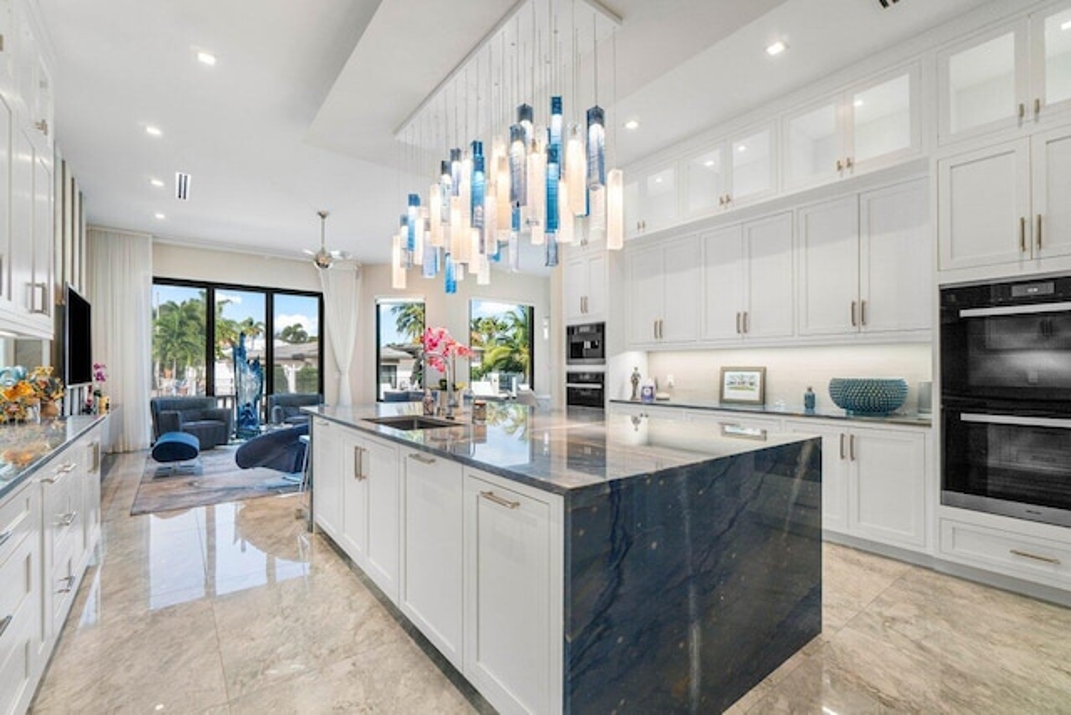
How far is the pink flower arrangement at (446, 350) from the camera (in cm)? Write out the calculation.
Edges: (423, 350), (471, 350)
Actual span ≈ 29.3 cm
Span in the image = 471 - 423 = 48 px
Focal length ≈ 500 px
Distance = focal length × actual span / span in the image = 500 × 29.3 / 48 = 305.2 cm
